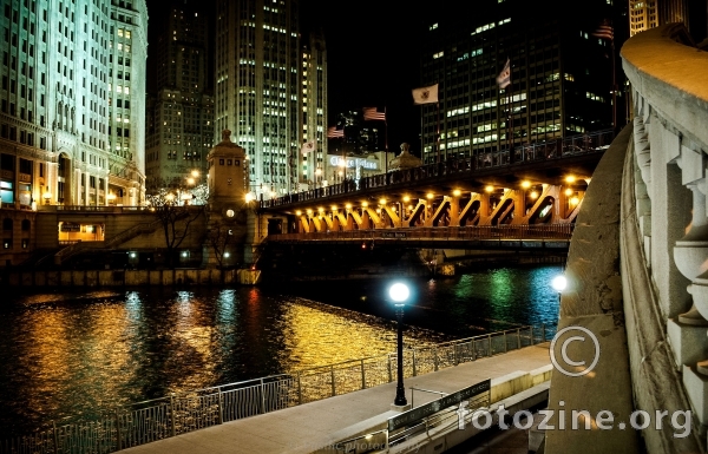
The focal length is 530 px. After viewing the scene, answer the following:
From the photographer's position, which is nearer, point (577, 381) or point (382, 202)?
point (577, 381)

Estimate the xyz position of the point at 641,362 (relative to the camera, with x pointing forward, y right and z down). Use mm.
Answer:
(5828, 3175, 1500)

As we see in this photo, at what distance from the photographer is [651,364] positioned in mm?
5336

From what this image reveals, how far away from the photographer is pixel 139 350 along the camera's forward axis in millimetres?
33938

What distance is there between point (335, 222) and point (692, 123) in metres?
58.6

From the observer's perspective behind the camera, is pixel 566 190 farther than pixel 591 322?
Yes

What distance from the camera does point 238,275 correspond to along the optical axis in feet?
243

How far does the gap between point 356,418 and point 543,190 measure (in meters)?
21.2

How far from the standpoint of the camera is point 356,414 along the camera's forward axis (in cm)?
1471

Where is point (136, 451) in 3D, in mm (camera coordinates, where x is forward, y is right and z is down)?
(12406, -5122, 5274)

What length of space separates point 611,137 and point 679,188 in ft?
74.9

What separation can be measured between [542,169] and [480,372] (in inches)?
512

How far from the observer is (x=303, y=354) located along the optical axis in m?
33.2

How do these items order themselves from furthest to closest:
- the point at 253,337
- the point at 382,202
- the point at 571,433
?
the point at 382,202
the point at 253,337
the point at 571,433

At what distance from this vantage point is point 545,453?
23.4ft

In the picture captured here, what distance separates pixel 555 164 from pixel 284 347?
20366 millimetres

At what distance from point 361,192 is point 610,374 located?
39122 mm

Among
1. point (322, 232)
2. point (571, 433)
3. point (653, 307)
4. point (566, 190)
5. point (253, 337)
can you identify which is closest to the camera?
point (653, 307)

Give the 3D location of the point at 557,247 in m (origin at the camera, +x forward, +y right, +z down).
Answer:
(26.94, 10.40, 1.02)

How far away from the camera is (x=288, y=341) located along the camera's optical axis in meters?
37.0

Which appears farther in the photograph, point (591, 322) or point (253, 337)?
point (253, 337)

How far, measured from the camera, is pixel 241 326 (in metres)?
42.2

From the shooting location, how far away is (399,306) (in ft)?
49.5
